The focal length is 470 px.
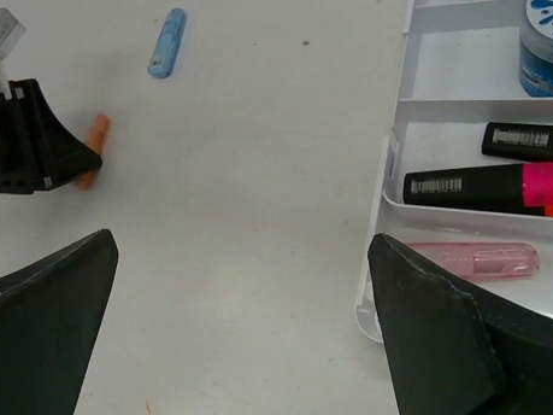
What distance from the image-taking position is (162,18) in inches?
21.07

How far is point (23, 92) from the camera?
393mm

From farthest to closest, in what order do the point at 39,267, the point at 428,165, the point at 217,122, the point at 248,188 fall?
1. the point at 217,122
2. the point at 248,188
3. the point at 428,165
4. the point at 39,267

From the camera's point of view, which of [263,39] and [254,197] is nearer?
[254,197]

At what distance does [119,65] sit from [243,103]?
0.193m

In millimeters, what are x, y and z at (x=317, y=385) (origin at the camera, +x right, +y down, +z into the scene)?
(28, 124, 333)

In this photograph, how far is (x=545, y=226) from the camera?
0.935 ft

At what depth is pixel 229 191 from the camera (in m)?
0.418

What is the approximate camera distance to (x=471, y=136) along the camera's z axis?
1.108 ft

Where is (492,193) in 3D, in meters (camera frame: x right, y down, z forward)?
(0.132, -0.009, 0.291)

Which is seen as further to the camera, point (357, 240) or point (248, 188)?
point (248, 188)

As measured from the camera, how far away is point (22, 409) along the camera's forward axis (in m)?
0.093

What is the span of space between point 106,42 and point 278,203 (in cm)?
33.8

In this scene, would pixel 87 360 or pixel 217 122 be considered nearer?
pixel 87 360

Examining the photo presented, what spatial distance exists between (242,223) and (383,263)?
272 mm

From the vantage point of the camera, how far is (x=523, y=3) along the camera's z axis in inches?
10.98

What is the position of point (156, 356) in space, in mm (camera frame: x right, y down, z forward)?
(-101, 124, 396)

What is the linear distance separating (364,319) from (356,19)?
267 mm

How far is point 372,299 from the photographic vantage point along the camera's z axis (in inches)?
12.03

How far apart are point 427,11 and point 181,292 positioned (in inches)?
11.83

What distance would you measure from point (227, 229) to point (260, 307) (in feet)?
0.244

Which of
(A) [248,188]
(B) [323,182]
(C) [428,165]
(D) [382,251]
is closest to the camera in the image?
(D) [382,251]

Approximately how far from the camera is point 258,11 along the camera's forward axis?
0.474 m
